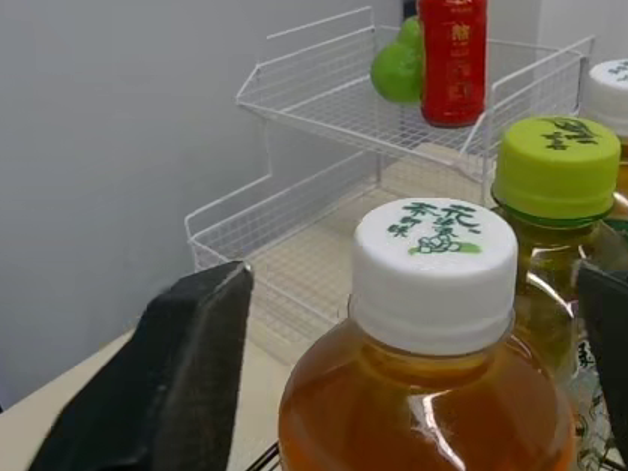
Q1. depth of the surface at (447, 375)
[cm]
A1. I'd say 10.5 cm.

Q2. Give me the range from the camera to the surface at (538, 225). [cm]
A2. Approximately 15.1 cm.

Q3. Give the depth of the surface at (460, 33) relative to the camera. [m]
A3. Looks like 0.484 m.

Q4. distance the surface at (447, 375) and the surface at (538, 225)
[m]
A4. Roughly 0.064 m.

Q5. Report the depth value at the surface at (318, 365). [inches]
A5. 4.7 in from the camera.

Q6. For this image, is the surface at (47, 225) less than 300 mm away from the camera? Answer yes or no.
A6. No.

